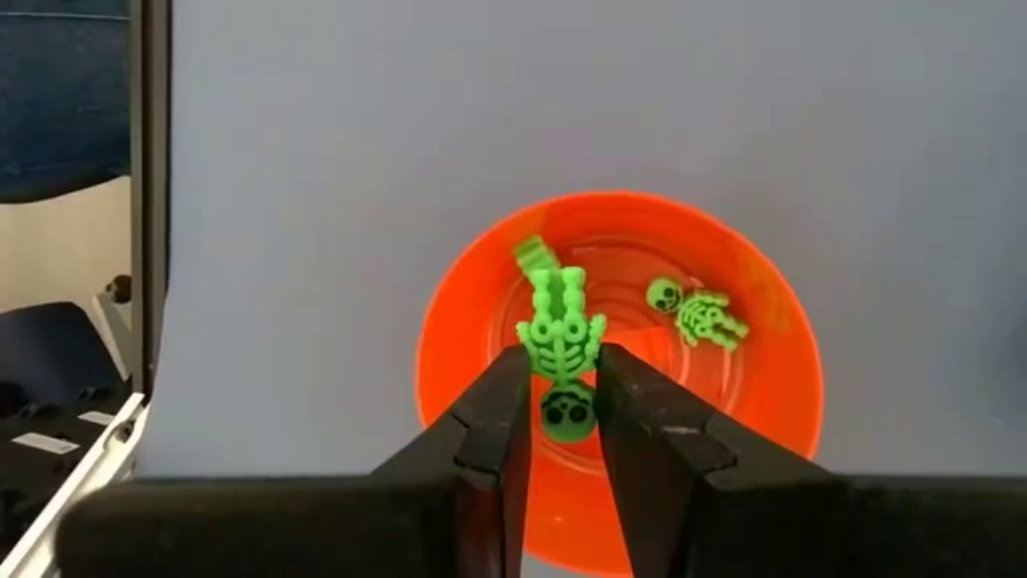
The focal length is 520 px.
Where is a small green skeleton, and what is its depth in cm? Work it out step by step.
Location: (703, 321)
Edges: (648, 303), (748, 332)
Apparent size = √((748 - 648)² + (332 - 303)²) = 104 px
True size ≈ 3.3 cm
Depth = focal length × true size / apparent size = 520 × 3.3 / 104 = 16.5 cm
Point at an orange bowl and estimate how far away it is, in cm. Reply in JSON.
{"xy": [633, 235], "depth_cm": 17.4}
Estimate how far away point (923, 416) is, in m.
0.171
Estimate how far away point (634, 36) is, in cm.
17.9
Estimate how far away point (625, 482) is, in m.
0.087
